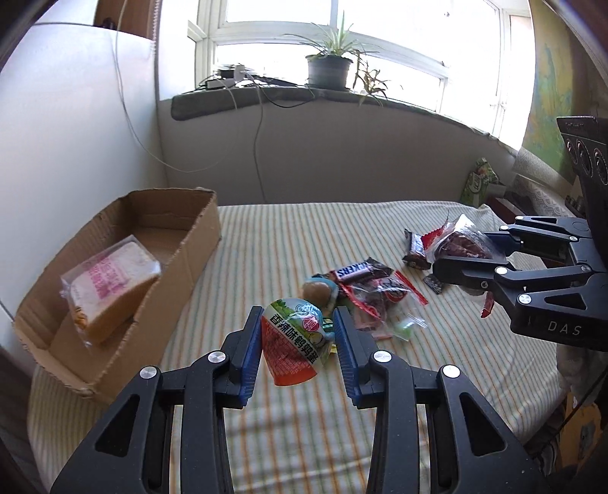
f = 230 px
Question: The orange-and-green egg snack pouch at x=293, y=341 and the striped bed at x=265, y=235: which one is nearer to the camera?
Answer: The orange-and-green egg snack pouch.

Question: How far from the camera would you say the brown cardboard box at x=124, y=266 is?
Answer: About 0.185 metres.

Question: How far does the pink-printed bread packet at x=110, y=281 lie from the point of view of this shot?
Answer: About 0.168 metres.

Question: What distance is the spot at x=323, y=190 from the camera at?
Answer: About 0.734 metres.

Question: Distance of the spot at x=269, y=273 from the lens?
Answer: About 0.253 metres.

